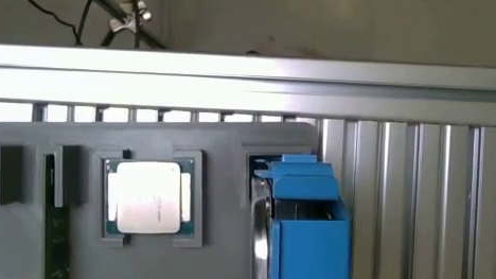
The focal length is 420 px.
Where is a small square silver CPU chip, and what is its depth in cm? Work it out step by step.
Location: (146, 188)
Edges: (146, 161), (146, 233)
Size in the image = 233 - 161 = 72 px
True size ≈ 4.3 cm
Depth = focal length · true size / size in the image = 420 · 4.3 / 72 = 25.1 cm
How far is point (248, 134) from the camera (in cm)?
26.4
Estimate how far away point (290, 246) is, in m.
0.101
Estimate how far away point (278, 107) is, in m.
0.266
